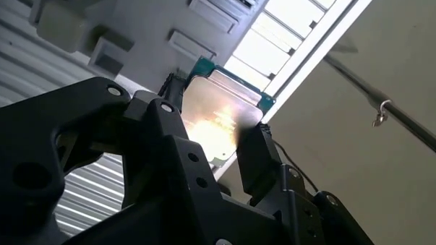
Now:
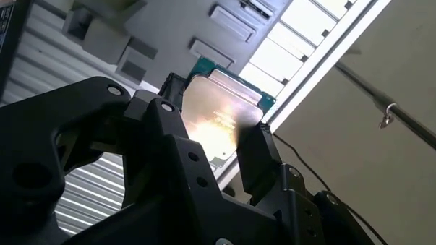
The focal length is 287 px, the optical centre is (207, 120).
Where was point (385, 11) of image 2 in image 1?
[382, 9]
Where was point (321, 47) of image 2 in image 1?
[309, 39]
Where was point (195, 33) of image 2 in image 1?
[174, 24]
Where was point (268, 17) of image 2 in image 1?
[250, 6]
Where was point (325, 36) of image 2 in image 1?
[312, 28]
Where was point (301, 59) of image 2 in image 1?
[288, 52]
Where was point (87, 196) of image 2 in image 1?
[67, 197]
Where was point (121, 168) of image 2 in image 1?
[102, 167]
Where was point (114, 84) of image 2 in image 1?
on the gripper
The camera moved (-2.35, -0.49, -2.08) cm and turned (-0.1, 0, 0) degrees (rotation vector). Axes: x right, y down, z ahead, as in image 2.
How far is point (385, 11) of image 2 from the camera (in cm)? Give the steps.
Match in image 1: (382, 9)
Lens distortion: small
With the camera's turn undone = (382, 9) rotated by (0.1, 0, 0) degrees = (382, 8)
Disparity in x = 382 - 385 = -3 px, too small to triangulate
Depth by eye ≈ 113.8 cm
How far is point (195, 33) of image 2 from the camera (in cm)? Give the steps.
Match in image 1: (174, 24)
Lens distortion: small
With the camera's turn undone = (174, 24) rotated by (0.1, 0, 0) degrees = (174, 23)
Disparity in x = 174 - 195 = -21 px
Pixels from centre = 174 - 207 = -33 px
Depth = (focal length * move right - pixels from centre * move ahead) / disparity = (287 * (-2.35) - (-33) * (-2.08)) / (-21) = (-674.45 - 68.64) / (-21) = -743.09 / (-21) = 35.4 cm
